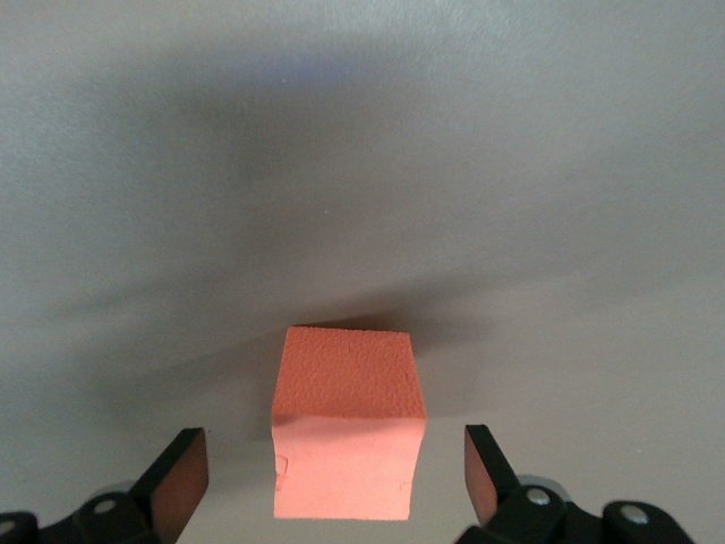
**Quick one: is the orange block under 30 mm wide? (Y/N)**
N.

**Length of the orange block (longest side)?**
78 mm.

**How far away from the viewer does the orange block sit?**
158 mm.

